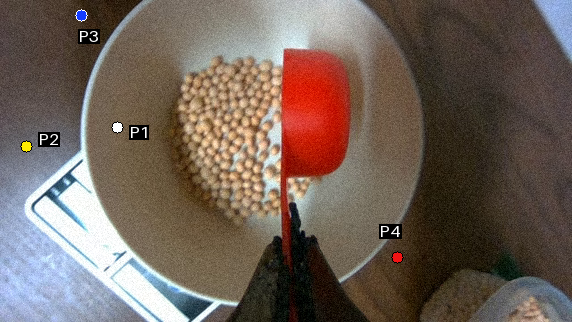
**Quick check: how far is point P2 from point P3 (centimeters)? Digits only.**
10.3

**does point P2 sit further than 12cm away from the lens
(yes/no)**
Yes

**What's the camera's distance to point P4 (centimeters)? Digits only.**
27.8

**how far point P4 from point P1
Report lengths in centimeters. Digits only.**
25.9

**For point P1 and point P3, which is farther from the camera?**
point P3

